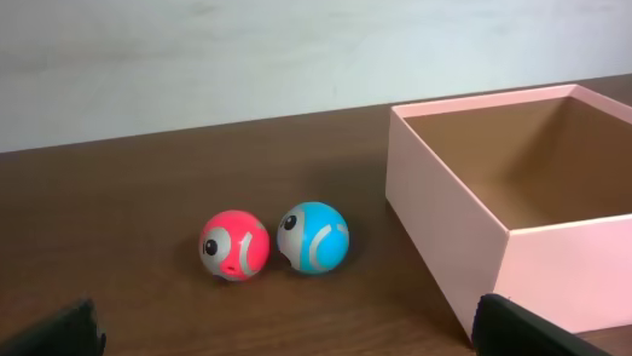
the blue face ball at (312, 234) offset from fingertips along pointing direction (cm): 18.2
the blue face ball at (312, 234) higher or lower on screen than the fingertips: higher
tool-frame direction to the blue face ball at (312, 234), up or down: down
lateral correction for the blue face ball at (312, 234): right
